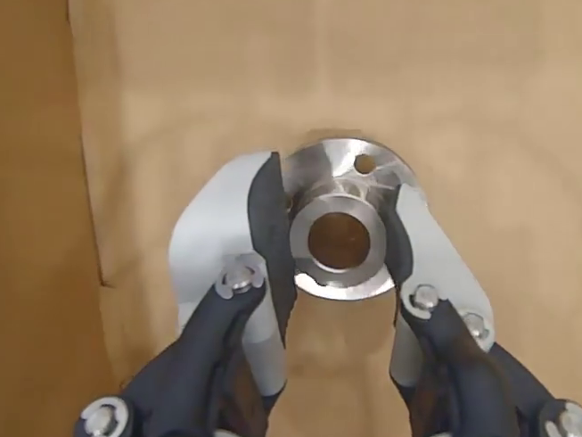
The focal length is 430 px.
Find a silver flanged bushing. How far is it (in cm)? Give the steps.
Pixel: (337, 183)
Opposite edges: (345, 138), (362, 298)
Apparent span = √((362 - 345)² + (298 - 138)²) = 161 px
Actual span ≈ 5.2 cm
Distance = focal length × actual span / apparent span = 430 × 5.2 / 161 = 13.9 cm
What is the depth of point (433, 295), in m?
0.093
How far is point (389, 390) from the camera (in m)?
0.173
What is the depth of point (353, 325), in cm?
17.0
